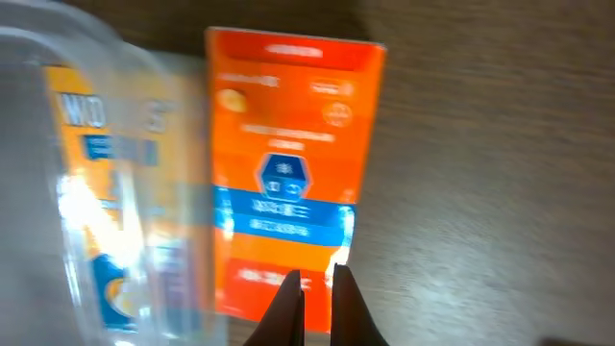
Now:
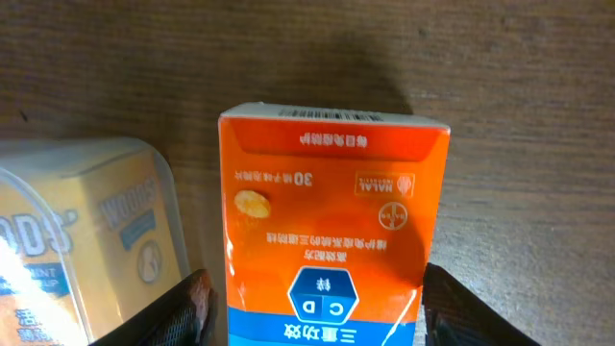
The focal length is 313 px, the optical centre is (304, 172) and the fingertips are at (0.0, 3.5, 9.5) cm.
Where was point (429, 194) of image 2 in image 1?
[366, 98]
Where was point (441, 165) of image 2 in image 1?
[378, 76]
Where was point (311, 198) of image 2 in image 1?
[277, 97]
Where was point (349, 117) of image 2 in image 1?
[312, 37]
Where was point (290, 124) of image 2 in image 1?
[262, 37]
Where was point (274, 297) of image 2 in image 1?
[247, 177]
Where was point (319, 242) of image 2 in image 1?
[282, 133]
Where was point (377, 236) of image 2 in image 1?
[326, 131]
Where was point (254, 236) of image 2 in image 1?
[233, 127]
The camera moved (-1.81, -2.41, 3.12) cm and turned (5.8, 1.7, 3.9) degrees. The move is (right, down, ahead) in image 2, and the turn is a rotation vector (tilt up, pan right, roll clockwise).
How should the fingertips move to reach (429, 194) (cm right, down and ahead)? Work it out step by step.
In image 1: (366, 98)
Lens distortion: small
Corrected for the turn = (366, 98) rotated by (-5.8, -1.7, -3.9) degrees = (351, 127)
Disparity in x = 351 - 429 = -78 px
Pixels from centre = 351 - 304 = 47 px
Depth = (focal length × move right - pixels from centre × move ahead) / disparity = (313 × (-1.81) - 47 × 3.12) / (-78) = (-566.53 - 146.64) / (-78) = -713.17 / (-78) = 9.1 cm
Right of the camera = (x - centre x) × depth / focal length = (429 - 304) × 9.1 / 313 = 3.6 cm
Down from the camera = (y - centre y) × depth / focal length = (194 - 172) × 9.1 / 313 = 0.6 cm
Offset = (right, down, depth) - fingertips = (3.6, 0.6, 9.1) - (0.0, 3.5, 9.5) = (3.6, -2.9, -0.4) cm
Would the fingertips close on that exact spot? no
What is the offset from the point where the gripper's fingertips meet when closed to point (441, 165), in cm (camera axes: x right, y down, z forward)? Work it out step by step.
In image 1: (378, 76)
Lens distortion: small
Corrected for the turn = (378, 76) rotated by (-5.8, -1.7, -3.9) degrees = (361, 106)
Disparity in x = 361 - 441 = -80 px
Pixels from centre = 361 - 304 = 57 px
Depth = (focal length × move right - pixels from centre × move ahead) / disparity = (313 × (-1.81) - 57 × 3.12) / (-80) = (-566.53 - 177.84) / (-80) = -744.37 / (-80) = 9.3 cm
Right of the camera = (x - centre x) × depth / focal length = (441 - 304) × 9.3 / 313 = 4.1 cm
Down from the camera = (y - centre y) × depth / focal length = (165 - 172) × 9.3 / 313 = -0.2 cm
Offset = (right, down, depth) - fingertips = (4.1, -0.2, 9.3) - (0.0, 3.5, 9.5) = (4.1, -3.7, -0.2) cm
Would the fingertips close on that exact spot? no
